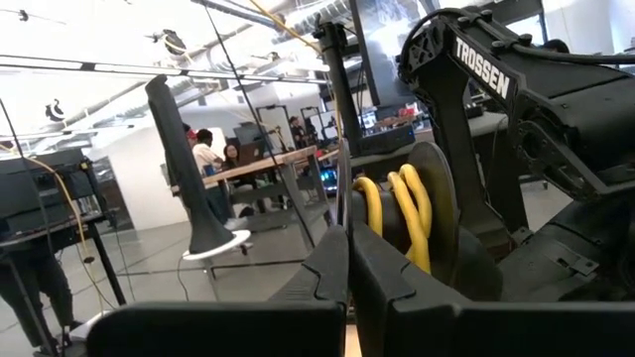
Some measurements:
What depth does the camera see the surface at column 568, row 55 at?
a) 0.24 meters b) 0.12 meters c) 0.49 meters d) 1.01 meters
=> a
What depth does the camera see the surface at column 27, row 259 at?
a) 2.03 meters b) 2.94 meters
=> a
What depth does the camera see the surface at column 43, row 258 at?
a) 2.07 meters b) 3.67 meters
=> a
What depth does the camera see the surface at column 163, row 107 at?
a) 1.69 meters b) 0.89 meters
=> a
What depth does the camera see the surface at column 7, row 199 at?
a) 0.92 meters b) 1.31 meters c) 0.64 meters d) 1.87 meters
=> d
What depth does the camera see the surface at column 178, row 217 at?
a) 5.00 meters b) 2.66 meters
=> a
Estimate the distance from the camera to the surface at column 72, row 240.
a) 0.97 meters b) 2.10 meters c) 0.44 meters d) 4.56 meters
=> b
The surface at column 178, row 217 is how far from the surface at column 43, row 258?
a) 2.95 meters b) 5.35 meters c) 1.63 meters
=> a
